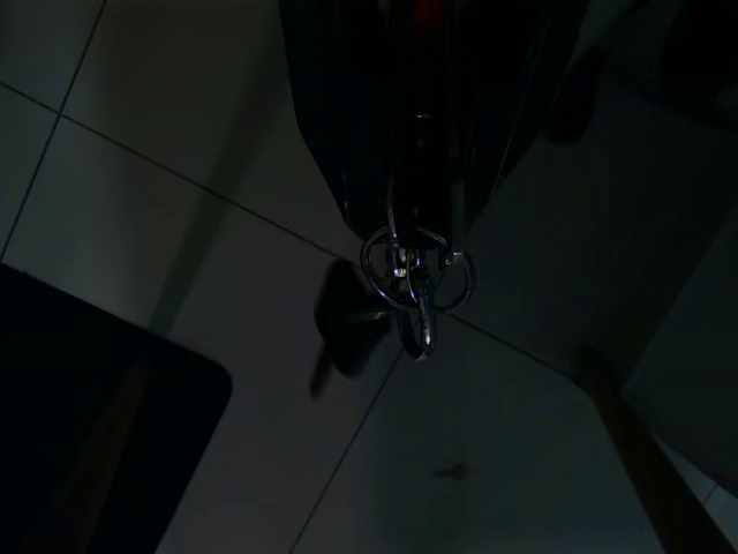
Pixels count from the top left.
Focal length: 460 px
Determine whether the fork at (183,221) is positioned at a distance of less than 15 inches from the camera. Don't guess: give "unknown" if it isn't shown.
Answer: unknown
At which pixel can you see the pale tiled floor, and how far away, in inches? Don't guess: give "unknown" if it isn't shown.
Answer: (173,230), 27.0 inches
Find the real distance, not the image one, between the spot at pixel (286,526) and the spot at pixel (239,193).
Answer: roughly 23.0 inches
